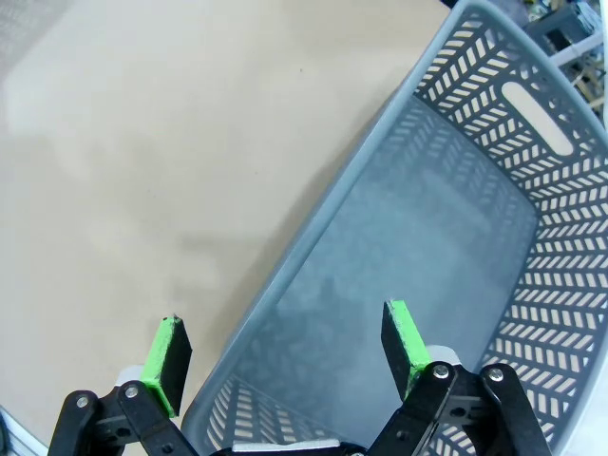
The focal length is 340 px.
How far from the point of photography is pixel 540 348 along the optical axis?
219mm

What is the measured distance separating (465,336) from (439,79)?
219 mm

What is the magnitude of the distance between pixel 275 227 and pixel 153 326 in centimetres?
11.4

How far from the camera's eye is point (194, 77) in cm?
24.8

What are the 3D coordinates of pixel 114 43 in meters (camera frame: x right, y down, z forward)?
(-0.164, -0.168, 0.235)

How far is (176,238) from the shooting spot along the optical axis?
235 millimetres

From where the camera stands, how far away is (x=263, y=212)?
24.9 centimetres

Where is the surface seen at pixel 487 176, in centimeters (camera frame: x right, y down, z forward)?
(17.2, -5.7, 28.9)

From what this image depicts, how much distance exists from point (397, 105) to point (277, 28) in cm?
18.9

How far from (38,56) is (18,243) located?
17.4cm

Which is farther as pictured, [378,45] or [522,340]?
[378,45]

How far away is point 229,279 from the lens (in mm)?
240

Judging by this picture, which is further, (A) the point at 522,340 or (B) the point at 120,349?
(A) the point at 522,340

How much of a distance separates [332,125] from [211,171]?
102mm

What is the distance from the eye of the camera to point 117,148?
231 mm

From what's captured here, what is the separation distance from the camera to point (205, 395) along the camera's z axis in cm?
11.3

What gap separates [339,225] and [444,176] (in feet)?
0.35

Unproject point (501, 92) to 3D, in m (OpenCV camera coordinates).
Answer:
(0.152, -0.111, 0.220)

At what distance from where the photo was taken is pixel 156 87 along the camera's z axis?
0.24 meters

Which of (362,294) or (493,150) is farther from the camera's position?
(493,150)

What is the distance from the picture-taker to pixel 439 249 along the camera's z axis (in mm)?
272
